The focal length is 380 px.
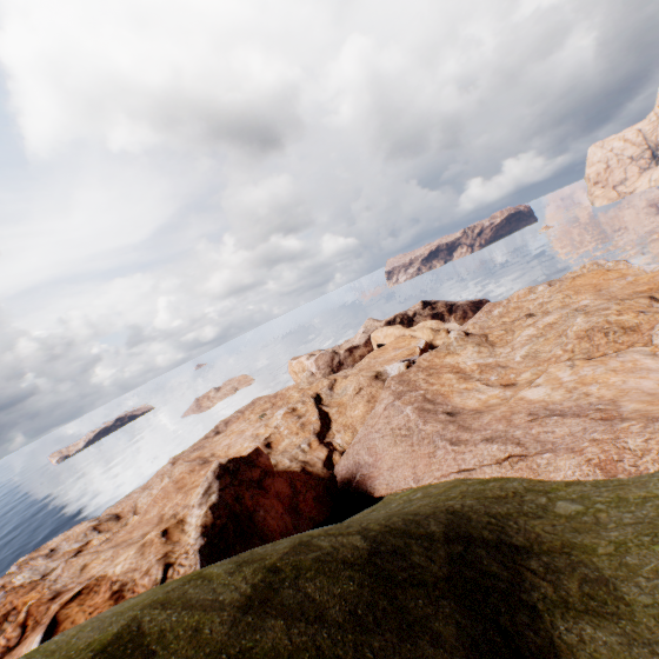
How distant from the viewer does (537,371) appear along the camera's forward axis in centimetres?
3263

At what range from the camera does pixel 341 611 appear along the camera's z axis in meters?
8.61

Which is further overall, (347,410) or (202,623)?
(347,410)

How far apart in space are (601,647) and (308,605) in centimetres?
696

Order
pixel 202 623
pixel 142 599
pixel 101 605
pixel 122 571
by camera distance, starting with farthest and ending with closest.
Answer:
pixel 122 571 > pixel 101 605 > pixel 142 599 > pixel 202 623

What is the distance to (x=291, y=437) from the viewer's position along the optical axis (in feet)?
153

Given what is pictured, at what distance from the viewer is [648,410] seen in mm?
19837

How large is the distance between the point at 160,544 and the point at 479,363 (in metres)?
34.1

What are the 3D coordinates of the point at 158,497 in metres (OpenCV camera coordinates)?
(-17.77, 17.74, 39.59)

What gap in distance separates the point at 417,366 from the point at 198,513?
105ft

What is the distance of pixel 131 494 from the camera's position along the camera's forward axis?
5410 centimetres

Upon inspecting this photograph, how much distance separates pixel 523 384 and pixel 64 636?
3274 centimetres

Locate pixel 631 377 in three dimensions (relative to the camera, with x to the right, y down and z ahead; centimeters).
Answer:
(2019, 328, 2403)

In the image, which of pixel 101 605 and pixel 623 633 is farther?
pixel 101 605

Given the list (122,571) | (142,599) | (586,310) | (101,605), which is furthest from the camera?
(586,310)

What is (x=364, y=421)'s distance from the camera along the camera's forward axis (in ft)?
142

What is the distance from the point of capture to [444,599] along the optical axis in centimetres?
935

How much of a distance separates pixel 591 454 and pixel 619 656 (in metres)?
13.0

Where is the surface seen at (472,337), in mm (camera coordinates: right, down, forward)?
(18284, 1197, 46949)

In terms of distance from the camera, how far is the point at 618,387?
23652mm

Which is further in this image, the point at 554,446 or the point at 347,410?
the point at 347,410

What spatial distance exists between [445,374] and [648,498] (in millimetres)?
26329

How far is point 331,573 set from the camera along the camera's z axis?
996 centimetres
